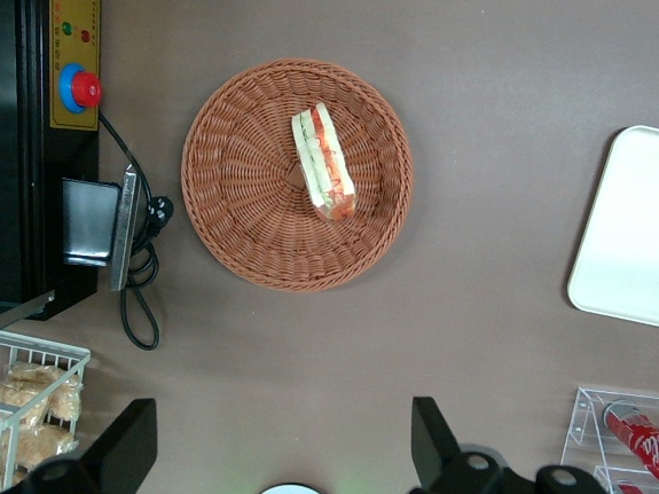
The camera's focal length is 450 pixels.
### The round reddish-brown basket at column 240, row 197 — how wide is it in reality in centimeters? Leave out the unit.
29.2

### Tell which is farther away: the round reddish-brown basket at column 240, row 197 or the sandwich at column 322, row 163.
round reddish-brown basket

### Where along the depth axis is the cream tray at column 652, row 229, counting from the camera in centimeters? Leave out the unit.
61.7

